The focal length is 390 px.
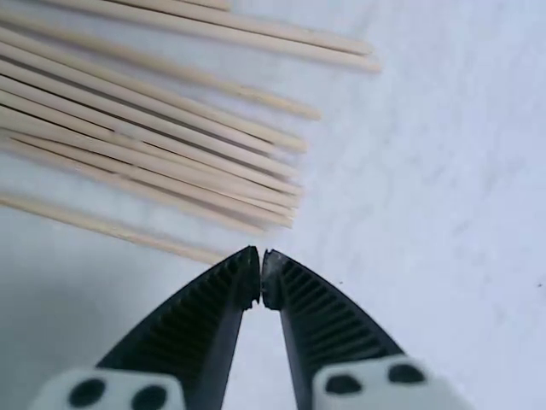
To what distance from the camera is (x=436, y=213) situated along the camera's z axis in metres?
0.209

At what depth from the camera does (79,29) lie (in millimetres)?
170

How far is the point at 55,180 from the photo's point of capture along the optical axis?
18.1cm

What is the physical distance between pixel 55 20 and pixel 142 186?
0.080 metres

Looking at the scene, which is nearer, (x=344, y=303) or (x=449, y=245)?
(x=344, y=303)

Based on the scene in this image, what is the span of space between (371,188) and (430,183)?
0.106 feet

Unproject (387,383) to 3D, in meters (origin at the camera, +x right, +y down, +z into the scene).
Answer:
(0.023, 0.036, 0.076)

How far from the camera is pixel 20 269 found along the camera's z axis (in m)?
0.187

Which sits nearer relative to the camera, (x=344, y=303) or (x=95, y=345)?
(x=344, y=303)

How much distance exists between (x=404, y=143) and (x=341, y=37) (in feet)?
0.201

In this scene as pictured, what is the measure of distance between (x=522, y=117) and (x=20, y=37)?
24.5cm

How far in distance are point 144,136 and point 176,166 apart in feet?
0.065

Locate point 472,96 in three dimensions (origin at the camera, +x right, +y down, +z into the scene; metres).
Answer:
(0.105, -0.053, 0.200)

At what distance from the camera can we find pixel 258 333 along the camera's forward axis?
210 millimetres

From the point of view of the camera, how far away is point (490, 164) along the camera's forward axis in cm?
20.8

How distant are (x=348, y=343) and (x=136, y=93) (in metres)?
0.143

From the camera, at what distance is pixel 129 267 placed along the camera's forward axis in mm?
193

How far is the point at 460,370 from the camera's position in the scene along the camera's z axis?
229mm

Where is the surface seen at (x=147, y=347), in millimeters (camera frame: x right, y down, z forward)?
(-28, 34, 89)

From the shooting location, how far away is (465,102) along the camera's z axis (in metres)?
0.200
